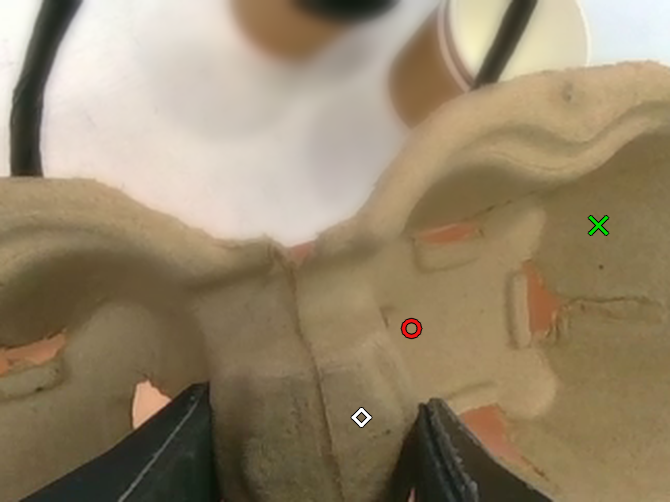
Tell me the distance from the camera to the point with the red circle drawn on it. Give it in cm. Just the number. 18.6
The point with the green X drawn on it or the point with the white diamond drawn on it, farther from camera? point with the green X drawn on it
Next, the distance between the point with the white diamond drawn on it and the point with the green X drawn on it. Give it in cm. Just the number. 8.7
